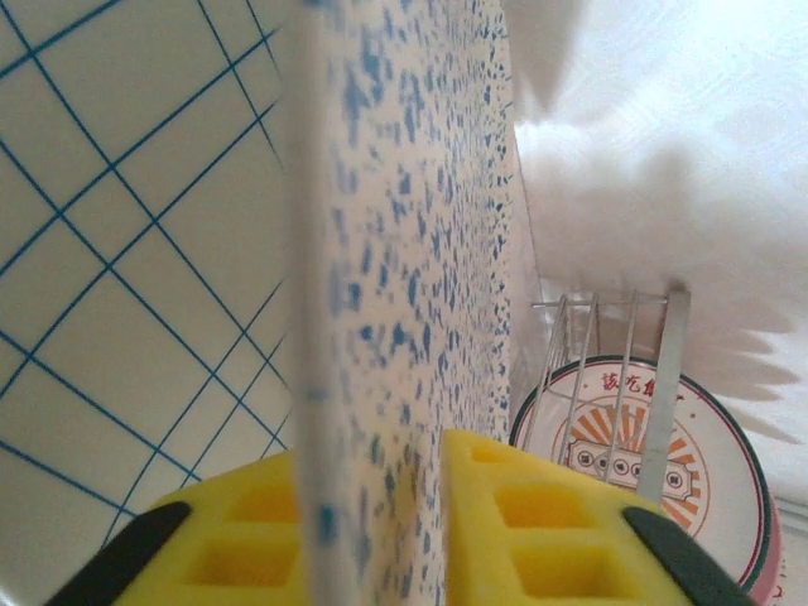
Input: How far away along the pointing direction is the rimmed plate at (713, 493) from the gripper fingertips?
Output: 16.9 centimeters
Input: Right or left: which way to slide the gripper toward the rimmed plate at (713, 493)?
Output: right
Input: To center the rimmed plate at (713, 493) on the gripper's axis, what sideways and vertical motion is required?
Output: 21.6 centimeters right and 21.5 centimeters down
